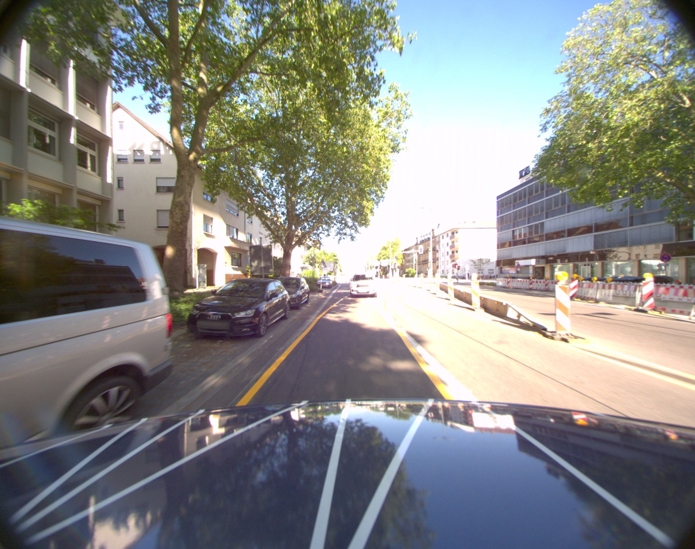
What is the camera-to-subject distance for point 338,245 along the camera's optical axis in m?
26.3

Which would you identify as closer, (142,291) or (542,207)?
(142,291)

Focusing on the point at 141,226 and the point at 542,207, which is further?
the point at 542,207

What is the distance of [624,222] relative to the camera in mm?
26530

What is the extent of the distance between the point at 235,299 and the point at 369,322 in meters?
4.34

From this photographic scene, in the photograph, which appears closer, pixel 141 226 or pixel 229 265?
pixel 141 226

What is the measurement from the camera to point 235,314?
5.55 metres

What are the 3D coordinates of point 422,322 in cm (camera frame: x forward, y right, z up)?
(827, 249, -153)

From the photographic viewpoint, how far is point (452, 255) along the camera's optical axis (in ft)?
231

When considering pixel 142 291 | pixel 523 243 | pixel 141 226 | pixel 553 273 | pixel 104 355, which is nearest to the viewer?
pixel 104 355

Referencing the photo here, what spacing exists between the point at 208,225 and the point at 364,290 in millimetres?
20469

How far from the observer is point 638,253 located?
82.6 ft

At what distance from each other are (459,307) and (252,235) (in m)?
32.0

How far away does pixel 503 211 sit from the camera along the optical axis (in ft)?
154

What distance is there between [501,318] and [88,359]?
9580 millimetres

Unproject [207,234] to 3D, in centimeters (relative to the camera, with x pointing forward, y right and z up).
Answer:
(2428, -1408, 419)

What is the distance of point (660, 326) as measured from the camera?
23.1 ft

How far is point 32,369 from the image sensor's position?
1.58 metres

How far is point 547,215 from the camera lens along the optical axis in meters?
36.8

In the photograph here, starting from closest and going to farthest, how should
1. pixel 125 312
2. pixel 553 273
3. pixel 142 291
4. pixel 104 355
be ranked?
pixel 104 355
pixel 125 312
pixel 142 291
pixel 553 273

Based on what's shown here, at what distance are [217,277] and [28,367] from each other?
27659 mm

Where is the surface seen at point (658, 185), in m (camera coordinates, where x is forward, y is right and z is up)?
(19.50, 24.79, 7.31)

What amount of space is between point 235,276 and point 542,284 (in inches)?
1296
